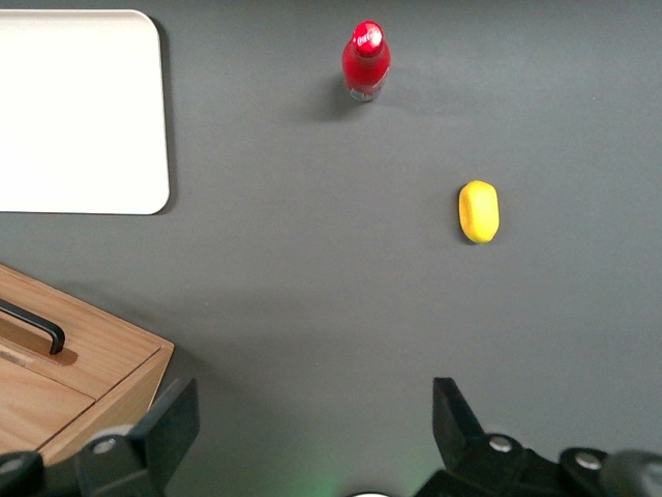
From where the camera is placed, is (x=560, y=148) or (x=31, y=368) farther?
(x=560, y=148)

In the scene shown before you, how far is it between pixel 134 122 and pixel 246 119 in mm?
154

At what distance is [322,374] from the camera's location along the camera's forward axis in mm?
611

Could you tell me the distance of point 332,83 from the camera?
526 mm

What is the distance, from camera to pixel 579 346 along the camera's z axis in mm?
592

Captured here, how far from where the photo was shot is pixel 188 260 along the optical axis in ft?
1.903

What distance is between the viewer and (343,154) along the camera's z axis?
0.544 m

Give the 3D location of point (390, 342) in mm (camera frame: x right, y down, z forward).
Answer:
(82, 139, 598)

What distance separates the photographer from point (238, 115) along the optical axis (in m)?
0.537

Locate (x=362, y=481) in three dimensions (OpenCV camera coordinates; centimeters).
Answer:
(4.4, 38.2, 64.9)

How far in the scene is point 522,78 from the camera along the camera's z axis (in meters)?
0.519

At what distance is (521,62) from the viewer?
51.5cm

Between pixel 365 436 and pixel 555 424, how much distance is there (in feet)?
0.981

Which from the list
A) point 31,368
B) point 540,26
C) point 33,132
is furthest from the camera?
point 33,132

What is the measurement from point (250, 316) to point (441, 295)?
28.2 centimetres

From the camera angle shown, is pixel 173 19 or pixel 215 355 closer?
pixel 173 19

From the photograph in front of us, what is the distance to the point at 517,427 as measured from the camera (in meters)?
0.622

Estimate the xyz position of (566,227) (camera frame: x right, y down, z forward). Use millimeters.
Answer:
(324, -31, 556)

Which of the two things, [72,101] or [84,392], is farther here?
[72,101]

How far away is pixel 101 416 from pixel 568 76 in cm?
70.3

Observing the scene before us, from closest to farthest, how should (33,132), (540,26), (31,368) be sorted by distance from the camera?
(31,368)
(540,26)
(33,132)

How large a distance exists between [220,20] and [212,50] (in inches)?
1.51

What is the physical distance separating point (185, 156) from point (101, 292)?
244 millimetres
